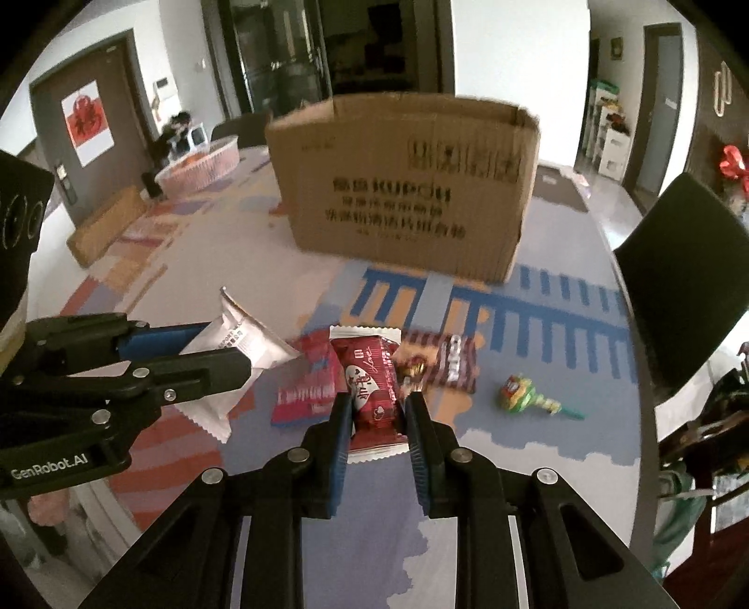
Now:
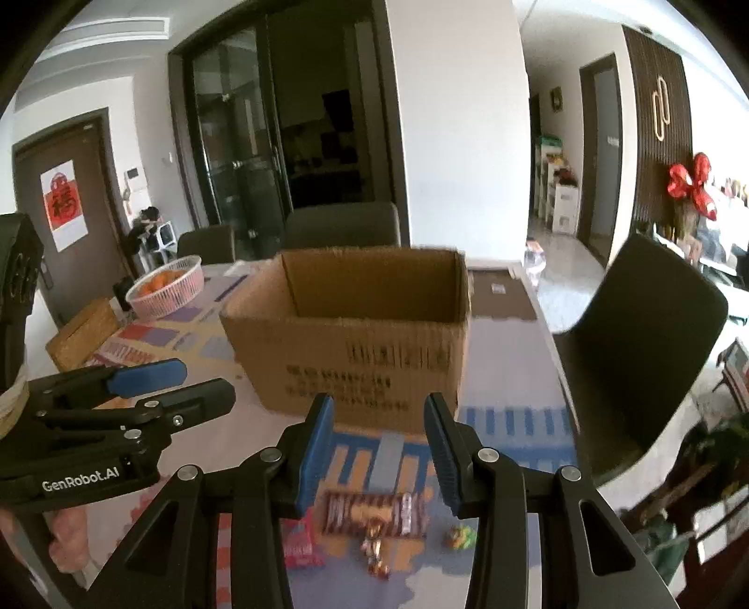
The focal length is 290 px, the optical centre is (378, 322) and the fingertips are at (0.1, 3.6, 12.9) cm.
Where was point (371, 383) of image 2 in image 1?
[429, 197]
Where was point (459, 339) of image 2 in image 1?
[531, 146]
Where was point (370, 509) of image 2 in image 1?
[412, 348]
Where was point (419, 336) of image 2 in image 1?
[489, 135]
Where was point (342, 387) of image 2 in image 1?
[394, 204]
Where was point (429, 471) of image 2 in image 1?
[481, 317]
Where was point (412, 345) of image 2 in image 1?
[481, 146]
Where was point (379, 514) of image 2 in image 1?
[422, 353]
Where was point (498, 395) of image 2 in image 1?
[553, 261]
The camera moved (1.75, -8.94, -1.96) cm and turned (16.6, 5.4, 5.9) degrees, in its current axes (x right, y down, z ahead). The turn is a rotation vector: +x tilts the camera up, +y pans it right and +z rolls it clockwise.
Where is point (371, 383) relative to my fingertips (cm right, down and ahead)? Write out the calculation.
Same point in image 1: (429, 197)
Lens distortion: too large to triangulate
Depth by eye ≈ 25.0 cm
Right of the camera = (x - centre x) × depth / focal length = (371 - 378) × 25.0 / 290 = -0.6 cm
Down from the camera = (y - centre y) × depth / focal length = (383 - 322) × 25.0 / 290 = 5.3 cm
Offset = (right, down, depth) - fingertips = (-0.6, 5.3, 25.0) - (0.1, 3.6, 12.9) = (-0.7, 1.7, 12.1) cm
Between the fingers? no
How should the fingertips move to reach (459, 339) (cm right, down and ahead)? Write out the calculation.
Same point in image 1: (531, 146)
Lens distortion: too large to triangulate
Depth by eye ≈ 20.1 cm
Right of the camera ≈ 5.8 cm
Down from the camera ≈ 1.2 cm
Offset = (right, down, depth) - fingertips = (5.8, 1.2, 20.1) - (0.1, 3.6, 12.9) = (5.7, -2.4, 7.2) cm
Between the fingers? no
